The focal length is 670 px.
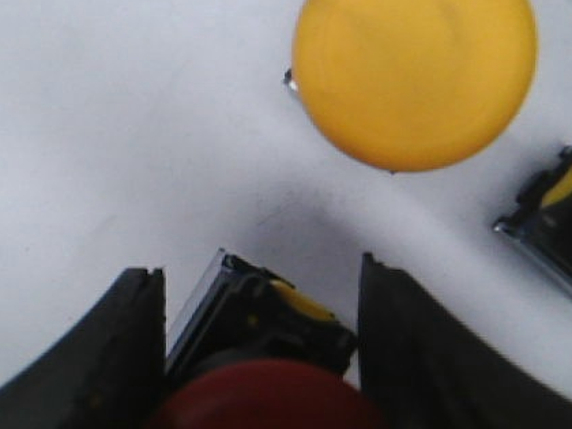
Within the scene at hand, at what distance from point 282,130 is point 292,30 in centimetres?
2.7

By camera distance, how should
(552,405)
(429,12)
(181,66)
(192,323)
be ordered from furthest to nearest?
(181,66), (192,323), (429,12), (552,405)

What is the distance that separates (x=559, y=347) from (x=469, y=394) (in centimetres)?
11.4

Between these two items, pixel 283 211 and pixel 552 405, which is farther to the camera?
pixel 283 211

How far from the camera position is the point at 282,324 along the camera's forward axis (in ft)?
0.40

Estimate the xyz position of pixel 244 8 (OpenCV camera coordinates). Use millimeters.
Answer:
(-11, -55, 175)

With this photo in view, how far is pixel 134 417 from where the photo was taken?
10.4 cm

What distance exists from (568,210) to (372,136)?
0.186 ft

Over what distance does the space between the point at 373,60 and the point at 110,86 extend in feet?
0.32

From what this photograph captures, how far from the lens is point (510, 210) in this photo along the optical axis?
7.06 inches

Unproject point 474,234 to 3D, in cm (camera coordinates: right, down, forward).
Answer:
(5.0, 0.5, 18.0)

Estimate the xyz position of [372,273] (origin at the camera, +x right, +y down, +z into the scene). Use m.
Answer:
(0.016, 0.011, 0.127)

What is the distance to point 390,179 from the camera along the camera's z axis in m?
0.18

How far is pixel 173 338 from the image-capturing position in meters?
0.14

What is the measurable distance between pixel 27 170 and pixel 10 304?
0.04 metres

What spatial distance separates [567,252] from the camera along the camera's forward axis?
0.461ft

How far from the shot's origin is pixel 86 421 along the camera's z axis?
0.254 ft

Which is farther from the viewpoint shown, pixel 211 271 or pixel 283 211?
pixel 283 211

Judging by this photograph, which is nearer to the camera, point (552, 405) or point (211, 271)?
point (552, 405)

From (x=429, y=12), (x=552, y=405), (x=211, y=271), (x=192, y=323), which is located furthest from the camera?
(x=211, y=271)

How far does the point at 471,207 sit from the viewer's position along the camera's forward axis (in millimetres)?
179

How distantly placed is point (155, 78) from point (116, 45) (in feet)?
0.05

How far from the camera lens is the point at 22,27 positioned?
17.8 cm
